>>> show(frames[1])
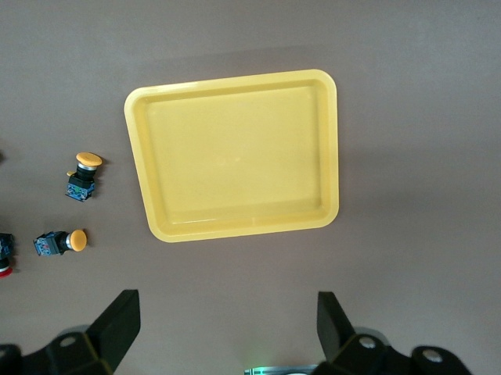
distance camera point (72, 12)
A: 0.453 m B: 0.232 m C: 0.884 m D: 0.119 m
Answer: A: 0.453 m
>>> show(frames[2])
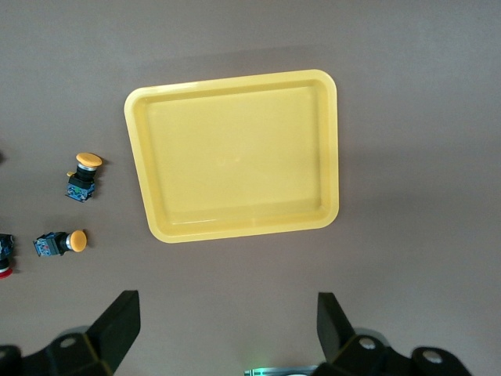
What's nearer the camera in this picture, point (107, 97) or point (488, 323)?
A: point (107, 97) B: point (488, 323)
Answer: A: point (107, 97)
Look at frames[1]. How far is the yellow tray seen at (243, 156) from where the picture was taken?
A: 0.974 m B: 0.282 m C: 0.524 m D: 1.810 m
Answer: C: 0.524 m
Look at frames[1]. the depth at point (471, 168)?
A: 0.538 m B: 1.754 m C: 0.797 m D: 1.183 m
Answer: A: 0.538 m
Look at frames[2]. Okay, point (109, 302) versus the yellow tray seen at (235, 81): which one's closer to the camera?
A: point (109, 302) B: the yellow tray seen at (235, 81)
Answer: B: the yellow tray seen at (235, 81)
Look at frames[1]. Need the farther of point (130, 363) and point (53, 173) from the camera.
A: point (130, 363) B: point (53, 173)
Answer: A: point (130, 363)
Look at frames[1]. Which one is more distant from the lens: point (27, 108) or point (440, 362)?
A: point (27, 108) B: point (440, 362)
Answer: A: point (27, 108)
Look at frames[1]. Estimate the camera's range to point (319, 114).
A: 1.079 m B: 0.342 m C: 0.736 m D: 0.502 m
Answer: D: 0.502 m
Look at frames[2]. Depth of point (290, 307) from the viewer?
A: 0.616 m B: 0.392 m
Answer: A: 0.616 m
